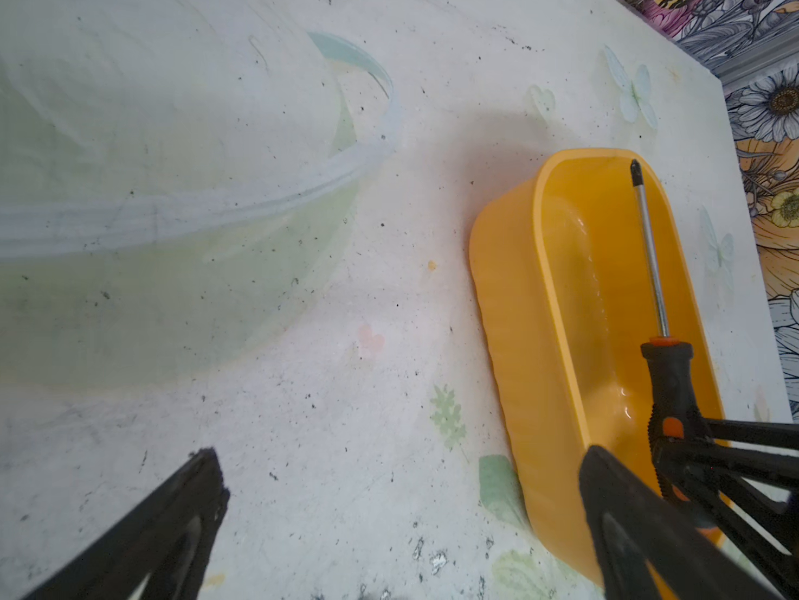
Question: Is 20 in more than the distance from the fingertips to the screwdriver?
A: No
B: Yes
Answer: B

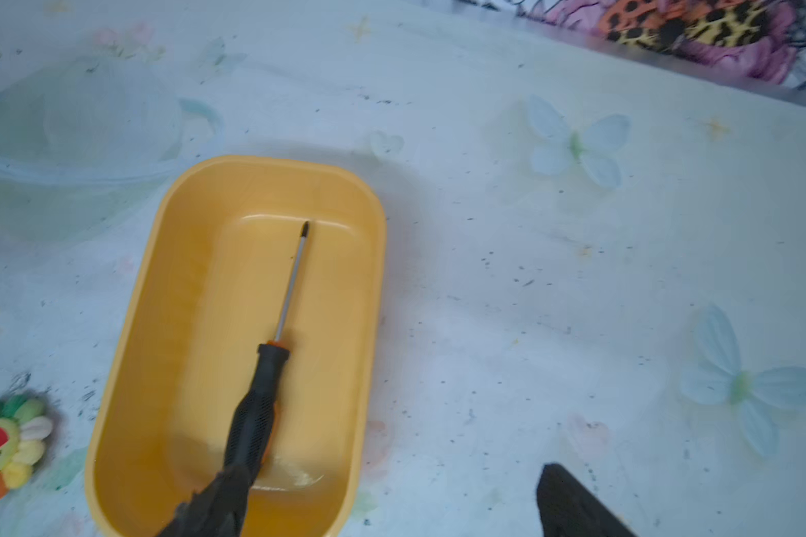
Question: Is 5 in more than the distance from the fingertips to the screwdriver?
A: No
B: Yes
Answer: A

